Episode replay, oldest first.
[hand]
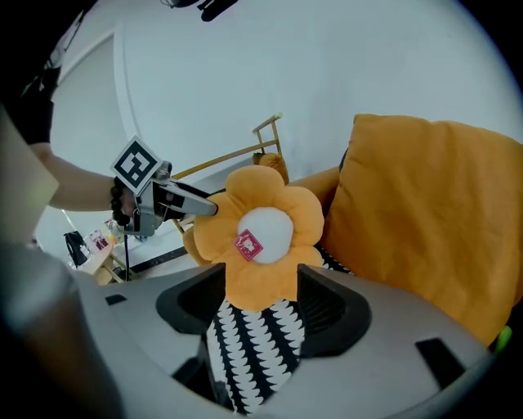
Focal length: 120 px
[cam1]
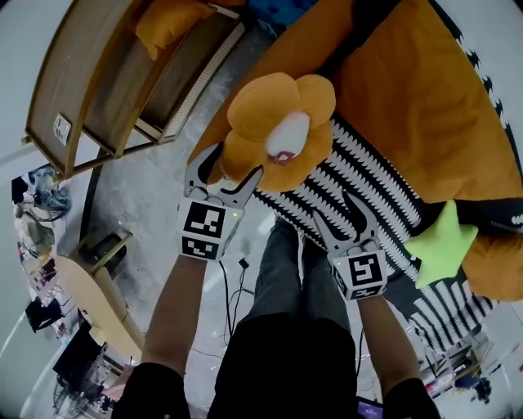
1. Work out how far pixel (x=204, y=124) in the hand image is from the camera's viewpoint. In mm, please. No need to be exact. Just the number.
646
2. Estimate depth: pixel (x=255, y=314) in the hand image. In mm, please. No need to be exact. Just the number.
208
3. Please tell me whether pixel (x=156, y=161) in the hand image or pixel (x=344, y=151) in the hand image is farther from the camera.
pixel (x=344, y=151) in the hand image
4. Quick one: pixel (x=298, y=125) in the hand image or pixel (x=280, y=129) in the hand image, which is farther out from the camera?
pixel (x=280, y=129) in the hand image
